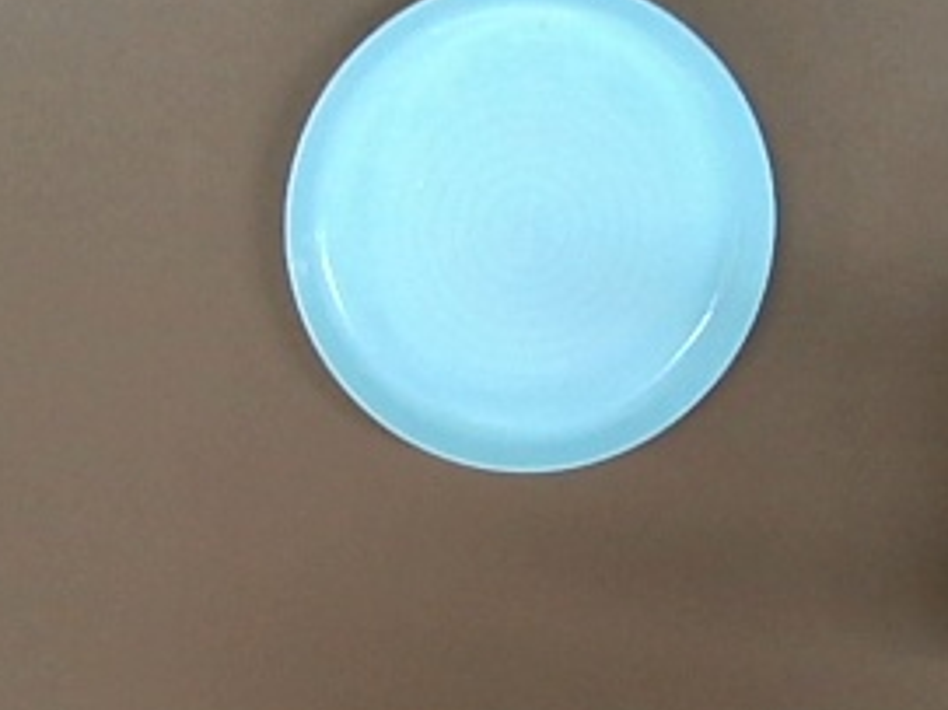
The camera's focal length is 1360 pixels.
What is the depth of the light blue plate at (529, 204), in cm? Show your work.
True size ≈ 18.6 cm
Edges: (288, 222), (774, 222)
Size in the image = 774 - 288 = 486 px
Distance = focal length * true size / size in the image = 1360 * 18.6 / 486 = 52.0 cm
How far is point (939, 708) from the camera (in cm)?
61.4
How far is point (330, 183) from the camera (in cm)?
51.2
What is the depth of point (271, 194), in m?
0.521
